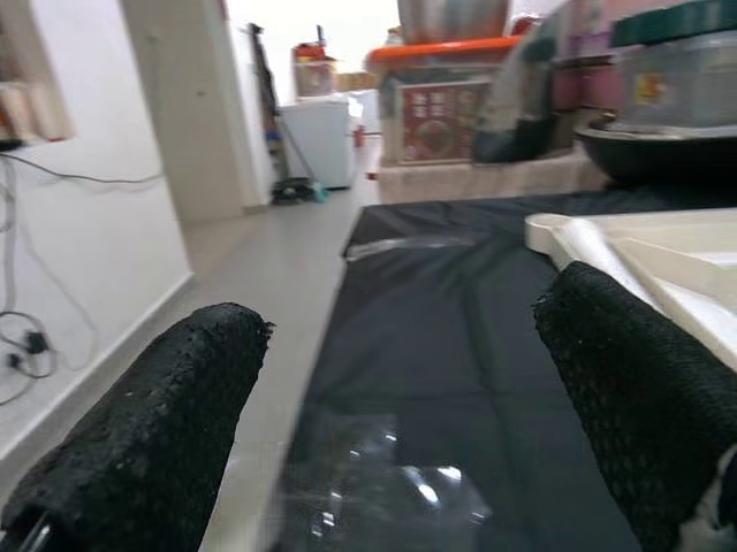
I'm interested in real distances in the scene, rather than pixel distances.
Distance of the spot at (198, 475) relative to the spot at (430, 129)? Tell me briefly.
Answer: Somewhere around 114.9 centimeters.
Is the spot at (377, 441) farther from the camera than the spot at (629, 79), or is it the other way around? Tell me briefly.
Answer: Looks like the spot at (629, 79).
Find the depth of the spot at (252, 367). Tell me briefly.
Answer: Close to 9.6 centimeters.
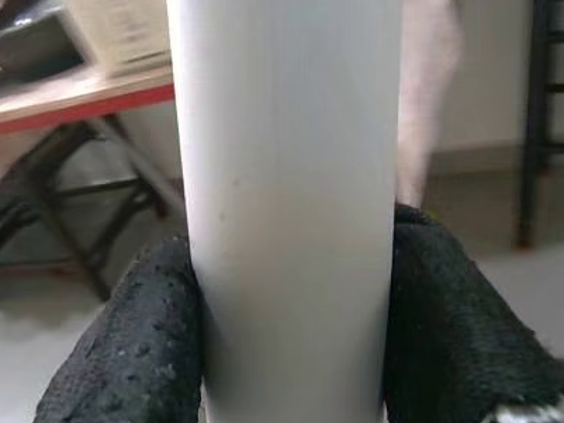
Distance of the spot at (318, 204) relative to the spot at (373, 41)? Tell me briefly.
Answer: Somewhere around 2.0 centimeters.
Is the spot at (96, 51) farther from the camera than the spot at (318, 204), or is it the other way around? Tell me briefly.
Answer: Looks like the spot at (96, 51).
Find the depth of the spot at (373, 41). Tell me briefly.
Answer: Close to 6.7 centimeters.
